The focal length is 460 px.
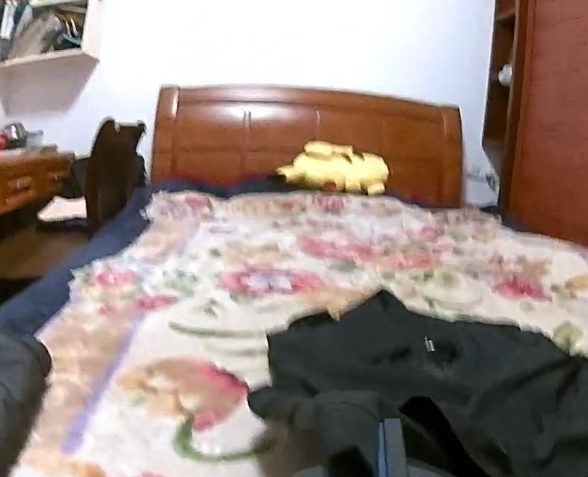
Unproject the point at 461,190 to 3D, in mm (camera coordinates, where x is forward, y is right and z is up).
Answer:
(2197, 827, 259)

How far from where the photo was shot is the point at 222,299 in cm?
78.6

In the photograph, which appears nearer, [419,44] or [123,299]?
[123,299]

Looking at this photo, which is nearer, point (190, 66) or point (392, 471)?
point (392, 471)

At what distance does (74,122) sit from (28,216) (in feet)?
2.08

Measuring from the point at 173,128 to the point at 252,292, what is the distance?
4.723 feet

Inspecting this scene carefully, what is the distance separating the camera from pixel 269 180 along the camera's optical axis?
182.4cm

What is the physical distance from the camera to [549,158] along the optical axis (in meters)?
1.59

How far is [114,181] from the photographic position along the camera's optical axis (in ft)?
4.92

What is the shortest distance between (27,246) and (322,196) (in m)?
1.14

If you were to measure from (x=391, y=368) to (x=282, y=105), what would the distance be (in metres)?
1.81

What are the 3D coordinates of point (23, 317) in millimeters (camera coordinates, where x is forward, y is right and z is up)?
(657, -452, -108)

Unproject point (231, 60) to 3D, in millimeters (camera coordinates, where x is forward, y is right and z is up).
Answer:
(2084, -320, 858)

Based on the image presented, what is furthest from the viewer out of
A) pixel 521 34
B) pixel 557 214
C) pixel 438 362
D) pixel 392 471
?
pixel 521 34

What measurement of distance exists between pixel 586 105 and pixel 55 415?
170.9cm

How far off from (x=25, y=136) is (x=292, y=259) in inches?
68.17

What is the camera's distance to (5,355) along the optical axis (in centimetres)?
40.5

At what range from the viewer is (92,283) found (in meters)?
0.85

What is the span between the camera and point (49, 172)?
1.80 metres

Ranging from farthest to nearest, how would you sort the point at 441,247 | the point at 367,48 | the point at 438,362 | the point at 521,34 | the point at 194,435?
the point at 367,48 → the point at 521,34 → the point at 441,247 → the point at 438,362 → the point at 194,435

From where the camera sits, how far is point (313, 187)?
6.189 ft

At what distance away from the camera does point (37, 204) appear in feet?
5.57

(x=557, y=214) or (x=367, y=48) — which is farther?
(x=367, y=48)
